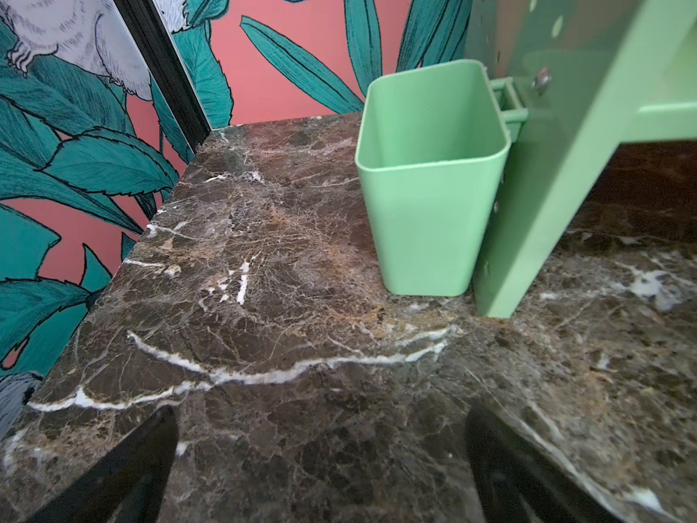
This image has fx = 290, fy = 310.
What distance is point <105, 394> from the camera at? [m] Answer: 0.184 m.
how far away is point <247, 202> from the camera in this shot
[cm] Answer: 29.0 cm.
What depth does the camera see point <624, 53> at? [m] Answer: 0.077 m.
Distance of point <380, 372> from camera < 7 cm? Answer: No.
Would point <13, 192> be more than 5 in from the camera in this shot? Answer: Yes.
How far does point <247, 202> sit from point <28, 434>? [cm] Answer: 22.5 cm.
